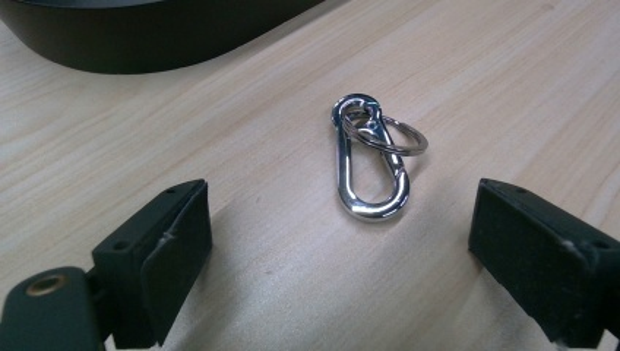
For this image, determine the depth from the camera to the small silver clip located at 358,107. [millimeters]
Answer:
123 mm.
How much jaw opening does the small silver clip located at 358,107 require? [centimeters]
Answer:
Approximately 3.0 cm.
